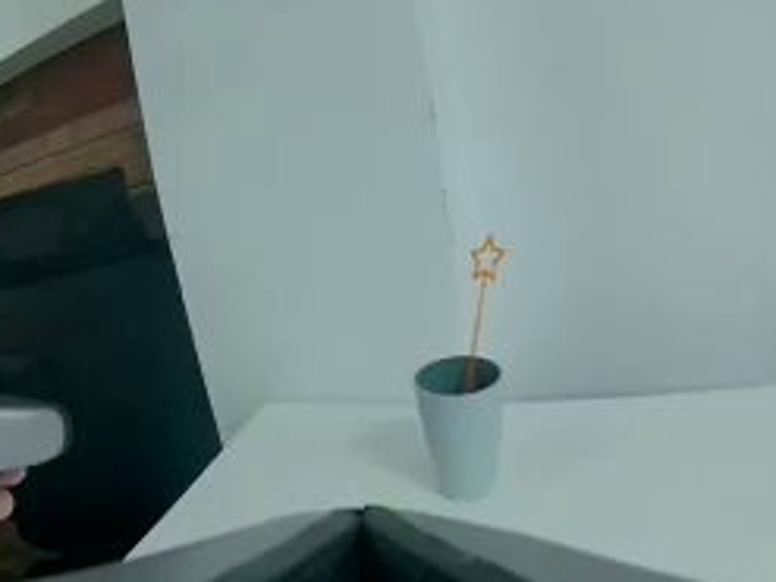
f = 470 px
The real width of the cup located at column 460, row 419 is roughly 0.062 meters.
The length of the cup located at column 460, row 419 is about 0.125 meters.
